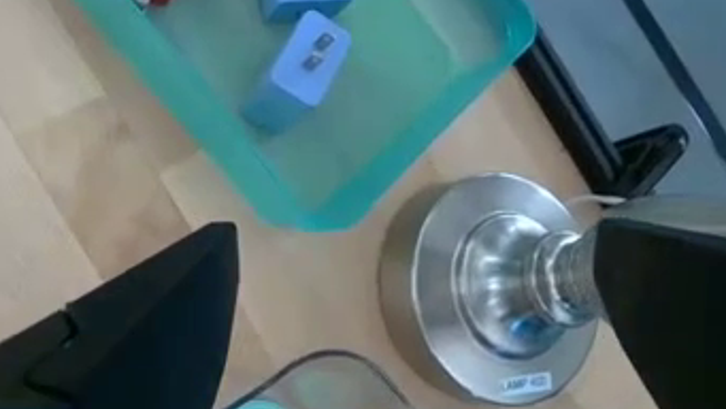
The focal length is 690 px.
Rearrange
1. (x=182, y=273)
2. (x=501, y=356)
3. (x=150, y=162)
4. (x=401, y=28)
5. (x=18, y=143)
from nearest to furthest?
(x=182, y=273), (x=18, y=143), (x=150, y=162), (x=501, y=356), (x=401, y=28)

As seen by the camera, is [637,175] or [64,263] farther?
[637,175]

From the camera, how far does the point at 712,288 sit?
0.08 metres

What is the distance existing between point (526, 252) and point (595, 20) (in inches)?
59.29

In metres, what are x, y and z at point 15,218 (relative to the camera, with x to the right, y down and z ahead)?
(-0.157, 0.006, 0.313)

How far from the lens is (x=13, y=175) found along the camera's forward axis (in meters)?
0.32

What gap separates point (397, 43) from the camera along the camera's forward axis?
0.42m

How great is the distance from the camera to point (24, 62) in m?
0.32

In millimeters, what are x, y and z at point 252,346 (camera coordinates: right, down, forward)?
(-55, 69, 351)

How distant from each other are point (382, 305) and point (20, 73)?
8.59 inches

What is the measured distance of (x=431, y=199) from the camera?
0.39 meters

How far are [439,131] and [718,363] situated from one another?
0.27 meters

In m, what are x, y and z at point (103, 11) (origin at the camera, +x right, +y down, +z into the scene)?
(-0.124, -0.092, 0.320)

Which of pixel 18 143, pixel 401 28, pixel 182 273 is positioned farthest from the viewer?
pixel 401 28

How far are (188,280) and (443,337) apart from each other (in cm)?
29.0

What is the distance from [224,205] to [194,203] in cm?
1.5

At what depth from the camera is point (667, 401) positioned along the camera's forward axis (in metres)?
0.09

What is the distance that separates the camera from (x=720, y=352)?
0.08 meters

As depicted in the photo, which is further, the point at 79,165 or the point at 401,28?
the point at 401,28

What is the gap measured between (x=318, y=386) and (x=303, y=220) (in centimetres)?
9.7

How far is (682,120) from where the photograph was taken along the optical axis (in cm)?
176.1

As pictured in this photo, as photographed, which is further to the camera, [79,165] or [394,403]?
[394,403]

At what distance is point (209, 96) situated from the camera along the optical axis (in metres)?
0.29
